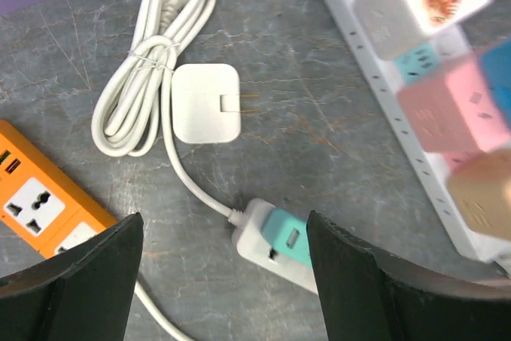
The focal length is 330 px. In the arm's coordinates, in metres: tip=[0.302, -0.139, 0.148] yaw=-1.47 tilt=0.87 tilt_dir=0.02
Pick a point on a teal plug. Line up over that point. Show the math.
Teal plug: pixel (284, 231)
Spot straight below the gripper: (212, 200)
Error right in the picture ≈ 0.045 m
Error up in the picture ≈ -0.016 m
Picture right, in the arm's axes = (cos(yaw), sin(yaw)) = (cos(-1.47), sin(-1.47)) = (0.101, -0.995)
Picture up, in the arm's axes = (-sin(yaw), cos(yaw)) = (0.995, 0.101)
Move = error right × picture right + error up × picture up = 0.045 × (0.101, -0.995) + (-0.016) × (0.995, 0.101) = (-0.011, -0.046) m
New position = tip + move = (0.302, -0.139) + (-0.011, -0.046) = (0.291, -0.185) m
Length of the move = √((-0.011)² + (-0.046)²) = 0.047 m
Lined up already (within 0.02 m)? 0.047 ≥ 0.02, so no
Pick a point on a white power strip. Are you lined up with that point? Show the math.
White power strip: pixel (481, 248)
Spot straight below the gripper: (212, 200)
Error right in the picture ≈ 0.235 m
Error up in the picture ≈ -0.042 m
Picture right, in the arm's axes = (cos(yaw), sin(yaw)) = (cos(-1.47), sin(-1.47)) = (0.101, -0.995)
Picture up, in the arm's axes = (-sin(yaw), cos(yaw)) = (0.995, 0.101)
Move = error right × picture right + error up × picture up = 0.235 × (0.101, -0.995) + (-0.042) × (0.995, 0.101) = (-0.018, -0.238) m
New position = tip + move = (0.302, -0.139) + (-0.018, -0.238) = (0.284, -0.377) m
Length of the move = √((-0.018)² + (-0.238)²) = 0.239 m
Lined up (within 0.02 m)? 0.239 ≥ 0.02, so no
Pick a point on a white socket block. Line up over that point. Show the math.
White socket block: pixel (401, 22)
Spot straight below the gripper: (212, 200)
Error right in the picture ≈ 0.125 m
Error up in the picture ≈ 0.126 m
Picture right, in the arm's axes = (cos(yaw), sin(yaw)) = (cos(-1.47), sin(-1.47)) = (0.101, -0.995)
Picture up, in the arm's axes = (-sin(yaw), cos(yaw)) = (0.995, 0.101)
Move = error right × picture right + error up × picture up = 0.125 × (0.101, -0.995) + 0.126 × (0.995, 0.101) = (0.138, -0.112) m
New position = tip + move = (0.302, -0.139) + (0.138, -0.112) = (0.440, -0.251) m
Length of the move = √(0.138² + (-0.112)²) = 0.178 m
Lined up already (within 0.02 m)? 0.178 ≥ 0.02, so no
